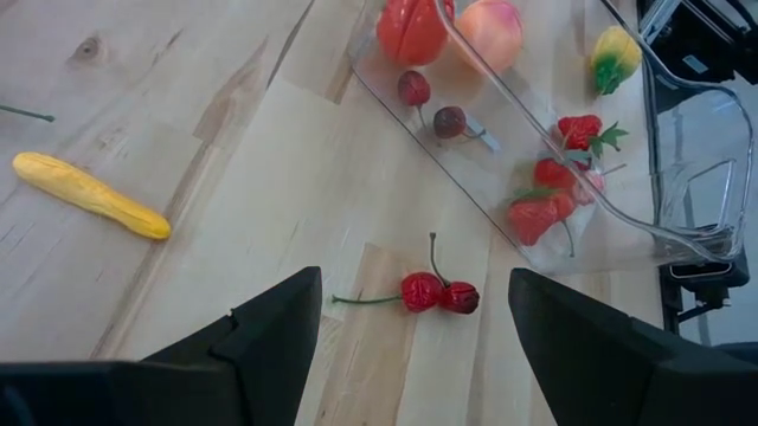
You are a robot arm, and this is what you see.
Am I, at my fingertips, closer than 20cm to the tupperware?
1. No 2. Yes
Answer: 1. No
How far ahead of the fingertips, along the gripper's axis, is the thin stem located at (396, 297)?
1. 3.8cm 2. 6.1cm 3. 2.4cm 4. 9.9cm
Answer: 4. 9.9cm
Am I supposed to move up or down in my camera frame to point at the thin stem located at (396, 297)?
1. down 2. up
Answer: 1. down
